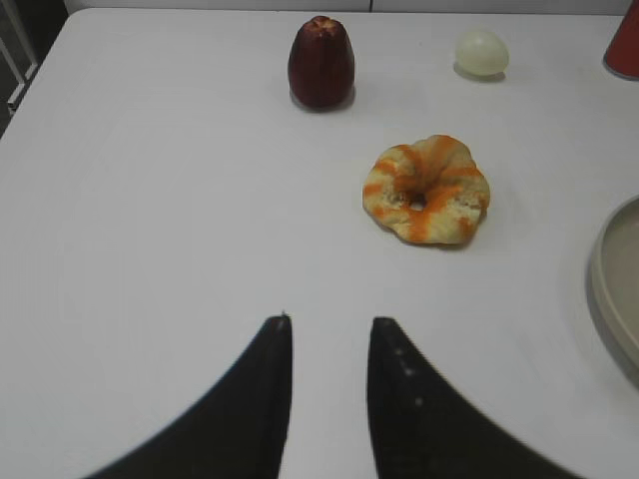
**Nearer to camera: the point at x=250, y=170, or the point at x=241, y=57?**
the point at x=250, y=170

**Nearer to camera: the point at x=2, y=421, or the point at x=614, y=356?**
the point at x=2, y=421

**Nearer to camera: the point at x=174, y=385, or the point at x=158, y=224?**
the point at x=174, y=385

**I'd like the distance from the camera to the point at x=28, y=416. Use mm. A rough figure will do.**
about 302 millimetres

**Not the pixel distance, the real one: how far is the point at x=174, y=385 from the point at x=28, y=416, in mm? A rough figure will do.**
about 87 millimetres

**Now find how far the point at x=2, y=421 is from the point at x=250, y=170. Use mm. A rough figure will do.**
about 254 millimetres

